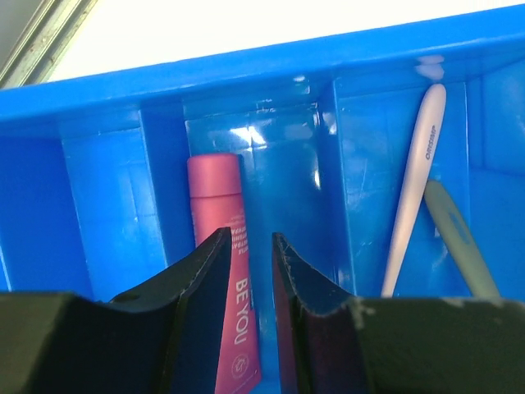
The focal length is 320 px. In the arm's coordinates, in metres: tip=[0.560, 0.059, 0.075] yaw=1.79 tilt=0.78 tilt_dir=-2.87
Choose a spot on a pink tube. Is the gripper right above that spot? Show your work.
Pink tube: at (217, 207)
Spot straight below the gripper: (258, 219)
Offset right in the image ~ -0.020 m
Offset up in the image ~ 0.011 m
Image right, in the arm's axes = (cos(yaw), sin(yaw)) = (cos(1.79), sin(1.79)) = (-0.217, 0.976)
Image up, in the arm's axes = (-sin(yaw), cos(yaw)) = (-0.976, -0.217)
Move = offset right * image right + offset up * image up = -0.020 * (-0.217, 0.976) + 0.011 * (-0.976, -0.217) = (-0.006, -0.022) m
New position = tip + move = (0.560, 0.059) + (-0.006, -0.022) = (0.554, 0.037) m
Length of the move = sqrt((-0.006)**2 + (-0.022)**2) = 0.023 m
Lined up (within 0.02 m)? 0.023 >= 0.02, so no
